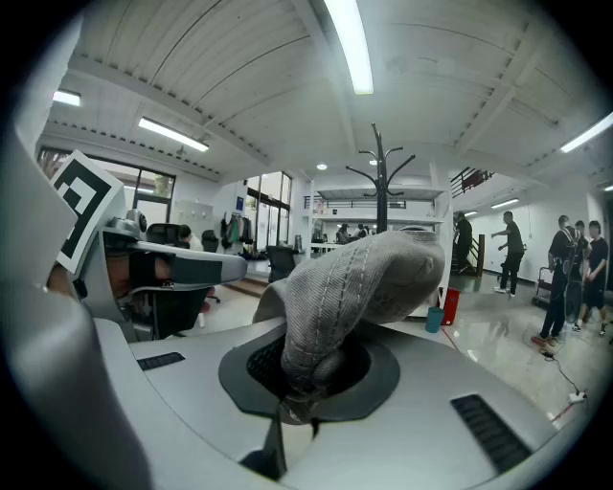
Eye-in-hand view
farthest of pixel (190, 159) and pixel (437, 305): pixel (190, 159)
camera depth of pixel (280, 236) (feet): 20.0
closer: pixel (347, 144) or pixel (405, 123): pixel (405, 123)
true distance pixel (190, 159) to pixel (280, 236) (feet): 13.9
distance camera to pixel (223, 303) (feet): 6.5
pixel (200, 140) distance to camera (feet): 6.4
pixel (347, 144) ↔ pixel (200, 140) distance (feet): 9.0
